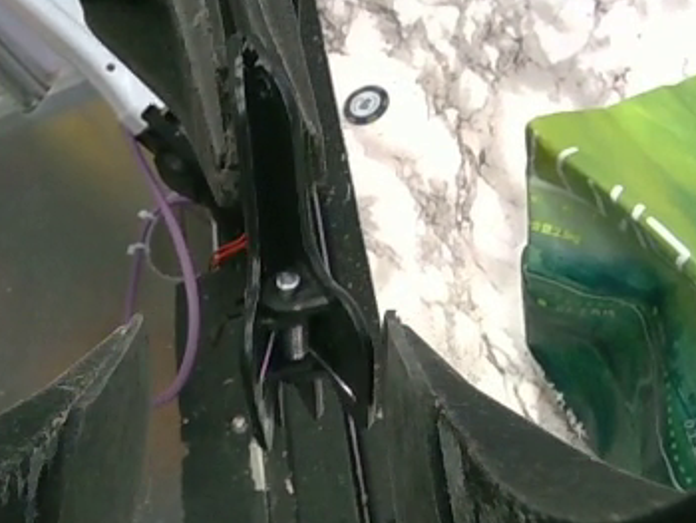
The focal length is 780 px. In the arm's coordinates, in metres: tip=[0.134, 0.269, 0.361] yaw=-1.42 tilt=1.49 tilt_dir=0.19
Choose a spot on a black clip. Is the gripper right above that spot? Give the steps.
Black clip: at (307, 341)
Where the gripper would land: (271, 346)
Offset right in the image ≈ 0.005 m
Offset up in the image ≈ 0.002 m
Image right, in the arm's axes = (cos(yaw), sin(yaw)) = (cos(-1.42), sin(-1.42)) = (0.150, -0.989)
Image up, in the arm's axes = (-sin(yaw), cos(yaw)) = (0.989, 0.150)
Move = offset right × image right + offset up × image up = 0.005 × (0.150, -0.989) + 0.002 × (0.989, 0.150) = (0.003, -0.005) m
Target = tip + move = (0.134, 0.269) + (0.003, -0.005) = (0.137, 0.264) m
Length of the move = √(0.003² + (-0.005)²) = 0.006 m
Lined up (within 0.02 m)? 0.006 < 0.02, so yes
